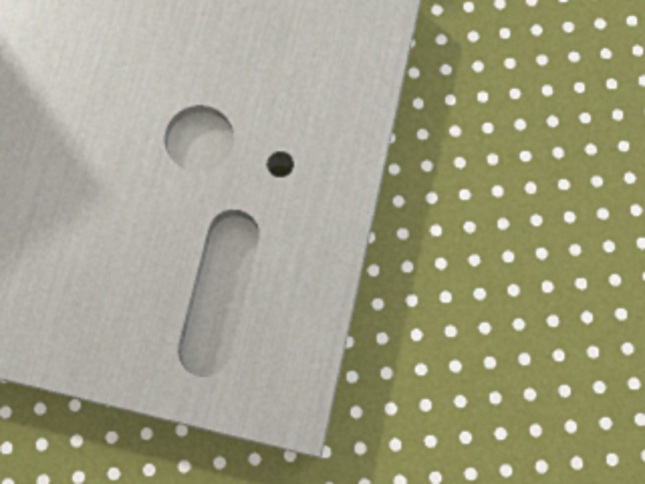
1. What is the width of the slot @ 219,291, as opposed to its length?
13mm
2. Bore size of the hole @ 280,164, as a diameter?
7mm
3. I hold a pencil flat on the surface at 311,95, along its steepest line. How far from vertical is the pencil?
90 degrees
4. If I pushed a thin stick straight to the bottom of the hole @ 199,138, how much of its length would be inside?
6mm
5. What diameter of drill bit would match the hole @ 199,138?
18mm
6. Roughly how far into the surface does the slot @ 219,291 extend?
9mm
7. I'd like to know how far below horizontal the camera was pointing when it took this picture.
79 degrees
